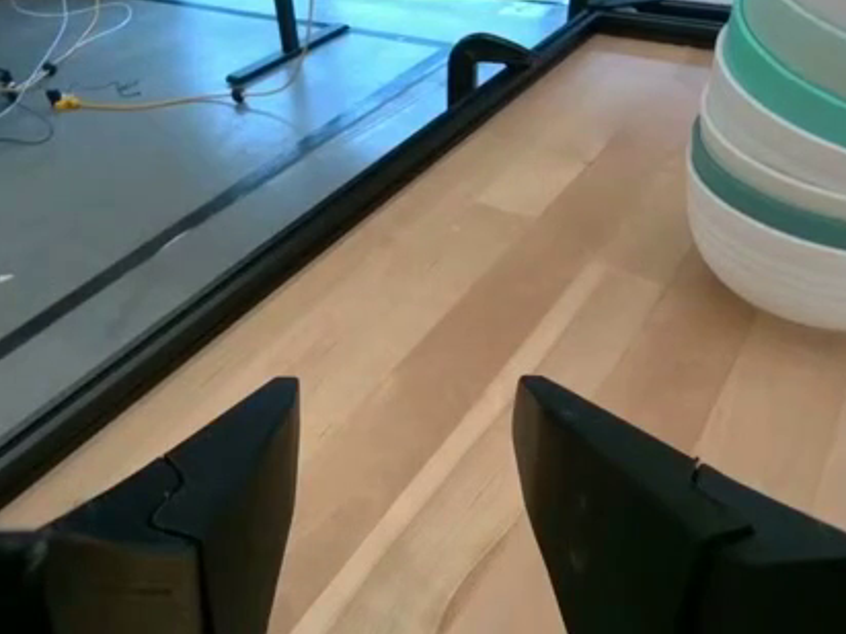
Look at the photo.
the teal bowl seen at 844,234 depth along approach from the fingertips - 18 cm
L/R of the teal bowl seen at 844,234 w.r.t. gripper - right
